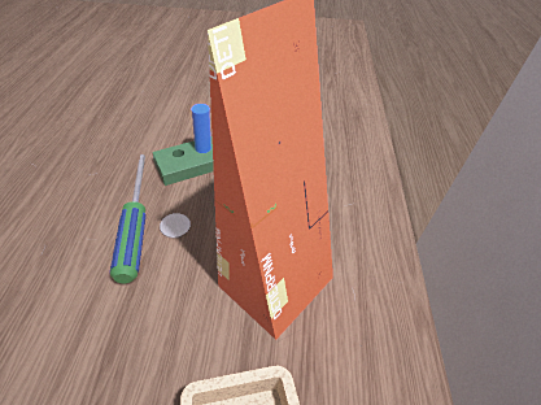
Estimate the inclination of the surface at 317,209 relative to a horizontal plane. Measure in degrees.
74°.
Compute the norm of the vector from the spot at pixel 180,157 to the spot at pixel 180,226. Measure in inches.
3 in.
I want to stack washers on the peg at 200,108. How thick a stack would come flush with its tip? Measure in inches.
2 in.
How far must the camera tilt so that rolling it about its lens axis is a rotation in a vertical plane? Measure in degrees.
48°.
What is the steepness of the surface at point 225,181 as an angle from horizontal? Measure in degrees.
90°.
